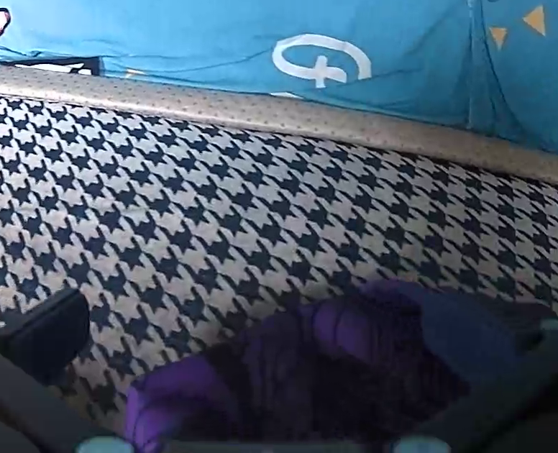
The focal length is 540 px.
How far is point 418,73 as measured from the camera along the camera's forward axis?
0.383 m

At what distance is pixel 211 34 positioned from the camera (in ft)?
1.329

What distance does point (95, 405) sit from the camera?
0.820ft

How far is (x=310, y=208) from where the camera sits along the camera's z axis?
13.57 inches

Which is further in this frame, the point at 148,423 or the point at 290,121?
the point at 290,121

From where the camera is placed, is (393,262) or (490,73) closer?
(393,262)

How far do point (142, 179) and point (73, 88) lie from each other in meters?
0.125

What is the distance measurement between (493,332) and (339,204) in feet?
0.812

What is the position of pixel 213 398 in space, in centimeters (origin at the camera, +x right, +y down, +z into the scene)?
(-2.7, 7.3, 21.9)

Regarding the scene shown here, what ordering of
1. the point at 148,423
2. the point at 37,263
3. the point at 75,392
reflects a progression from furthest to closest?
the point at 37,263
the point at 75,392
the point at 148,423

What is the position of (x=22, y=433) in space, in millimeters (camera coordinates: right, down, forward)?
(-37, 31, 68)

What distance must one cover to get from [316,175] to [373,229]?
0.060 metres

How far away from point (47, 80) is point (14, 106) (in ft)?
0.122

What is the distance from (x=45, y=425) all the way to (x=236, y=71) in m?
0.378

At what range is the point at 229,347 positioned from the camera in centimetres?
24.0

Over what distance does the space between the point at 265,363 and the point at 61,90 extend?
0.981 feet

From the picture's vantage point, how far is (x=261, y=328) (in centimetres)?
25.6

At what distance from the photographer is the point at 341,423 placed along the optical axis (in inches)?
9.16

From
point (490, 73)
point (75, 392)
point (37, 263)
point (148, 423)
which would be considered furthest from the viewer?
point (490, 73)

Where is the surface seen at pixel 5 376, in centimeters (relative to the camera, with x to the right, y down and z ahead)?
(-4.5, 2.6, 7.9)

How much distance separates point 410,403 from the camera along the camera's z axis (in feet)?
0.806

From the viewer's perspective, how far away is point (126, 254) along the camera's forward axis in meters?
0.315

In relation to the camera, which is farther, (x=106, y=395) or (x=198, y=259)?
(x=198, y=259)
